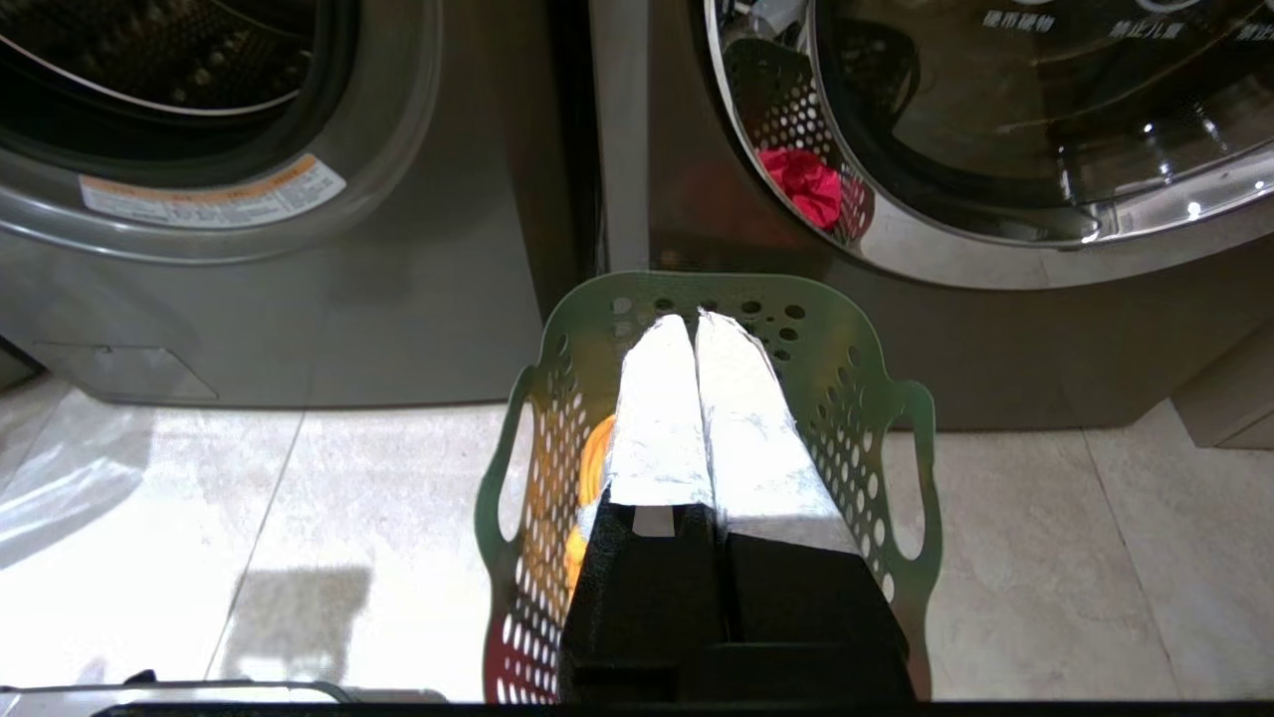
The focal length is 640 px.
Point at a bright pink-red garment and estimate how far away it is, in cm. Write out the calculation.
Location: (807, 180)
Opposite edges: (788, 197), (824, 165)
Apparent size = √((824 - 788)² + (197 - 165)²) = 48 px
Real size ≈ 3.5 cm
Distance from the camera = focal length × real size / apparent size = 640 × 3.5 / 48 = 46.7 cm
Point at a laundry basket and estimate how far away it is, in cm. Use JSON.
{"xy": [847, 399], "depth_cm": 55.5}
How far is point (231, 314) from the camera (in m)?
0.656
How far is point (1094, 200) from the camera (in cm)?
48.0
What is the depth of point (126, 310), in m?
0.649
